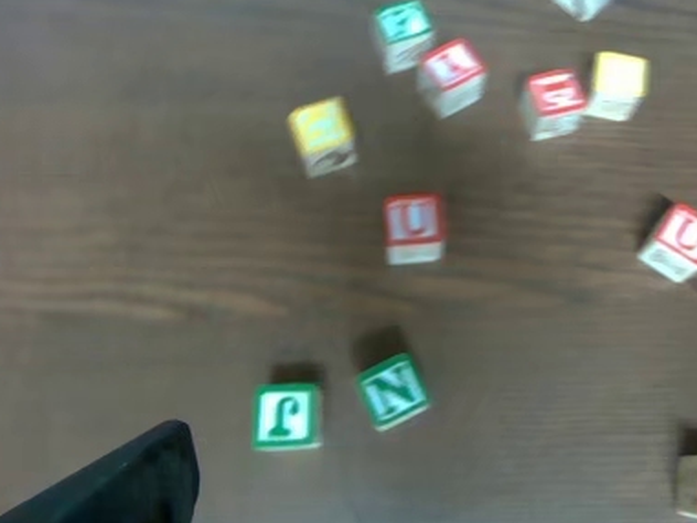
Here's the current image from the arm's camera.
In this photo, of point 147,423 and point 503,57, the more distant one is point 503,57.
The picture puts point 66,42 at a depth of 43 centimeters.
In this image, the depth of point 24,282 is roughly 37 centimeters.
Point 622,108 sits 36 centimeters from the camera.
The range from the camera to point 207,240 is 37 centimeters.
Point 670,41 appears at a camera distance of 39 centimeters.
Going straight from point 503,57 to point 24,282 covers 33 centimeters.
